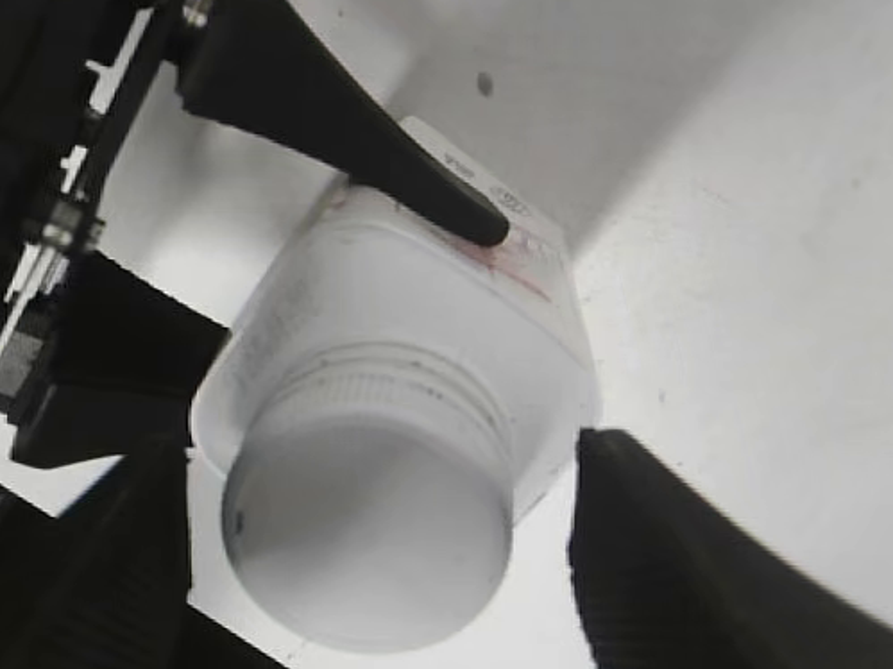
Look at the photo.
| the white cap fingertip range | 1 cm. |
